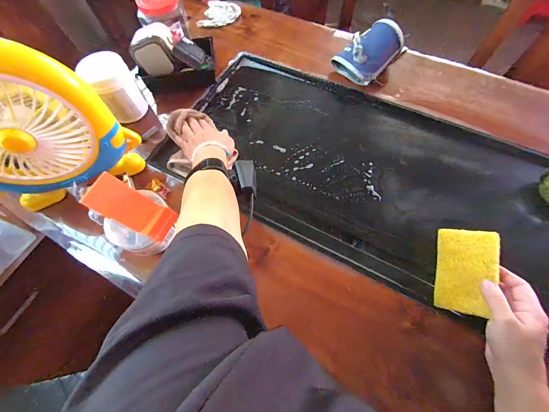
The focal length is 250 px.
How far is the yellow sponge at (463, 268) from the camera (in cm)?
38.1
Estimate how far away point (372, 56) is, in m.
0.542
